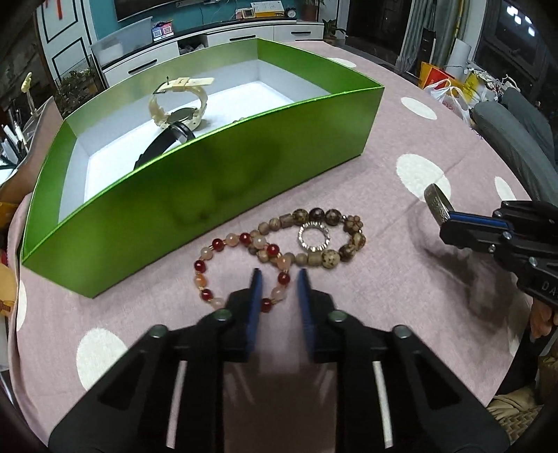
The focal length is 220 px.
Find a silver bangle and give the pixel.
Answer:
(436, 202)

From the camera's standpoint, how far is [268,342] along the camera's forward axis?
0.110 m

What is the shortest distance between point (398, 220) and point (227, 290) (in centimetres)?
13.8

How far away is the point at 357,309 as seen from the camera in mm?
119

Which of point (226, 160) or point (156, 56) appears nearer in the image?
point (226, 160)

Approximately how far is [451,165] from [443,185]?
2.03 inches

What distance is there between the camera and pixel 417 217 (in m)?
0.155

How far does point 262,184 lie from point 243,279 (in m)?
0.063

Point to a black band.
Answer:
(164, 146)

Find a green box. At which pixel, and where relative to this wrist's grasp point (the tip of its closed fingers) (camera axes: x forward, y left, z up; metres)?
(216,181), offset (-0.017, 0.034, 0.056)

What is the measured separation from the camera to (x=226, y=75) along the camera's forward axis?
9.37 inches

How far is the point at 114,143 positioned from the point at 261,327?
27.6cm

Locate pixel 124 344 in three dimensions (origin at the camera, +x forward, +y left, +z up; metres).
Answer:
(0.100, 0.106, -0.085)

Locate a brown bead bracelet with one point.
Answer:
[314, 237]

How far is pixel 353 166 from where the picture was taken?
0.595 feet

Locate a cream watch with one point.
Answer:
(181, 105)

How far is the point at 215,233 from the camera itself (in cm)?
14.5

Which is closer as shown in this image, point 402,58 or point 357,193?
point 357,193

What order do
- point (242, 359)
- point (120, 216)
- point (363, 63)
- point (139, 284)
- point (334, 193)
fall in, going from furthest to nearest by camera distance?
point (363, 63), point (334, 193), point (139, 284), point (120, 216), point (242, 359)

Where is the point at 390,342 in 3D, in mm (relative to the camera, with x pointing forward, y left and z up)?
(64, -43, -47)

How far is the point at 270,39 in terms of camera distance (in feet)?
4.577

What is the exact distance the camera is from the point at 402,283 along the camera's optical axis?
127 mm
